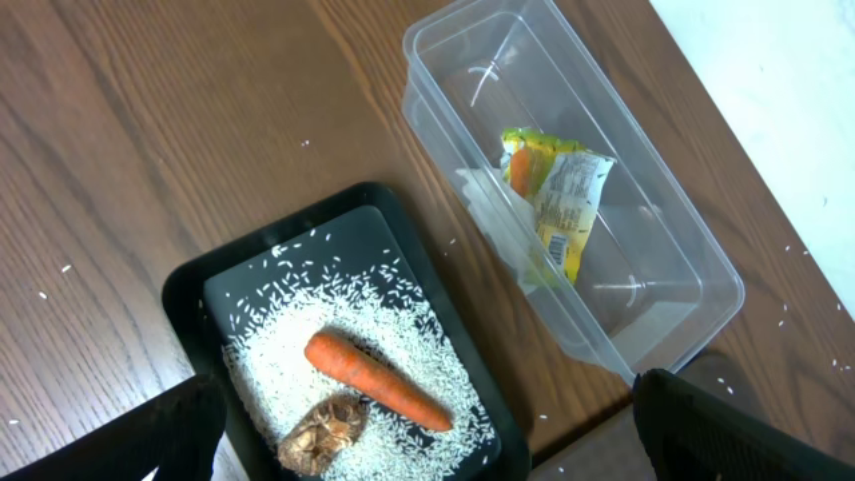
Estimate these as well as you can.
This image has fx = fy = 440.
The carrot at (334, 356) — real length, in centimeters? 12.9 centimeters
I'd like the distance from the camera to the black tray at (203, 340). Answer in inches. 13.1 inches
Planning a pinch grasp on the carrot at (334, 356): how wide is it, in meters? 0.026 meters
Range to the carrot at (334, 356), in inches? 13.1 inches
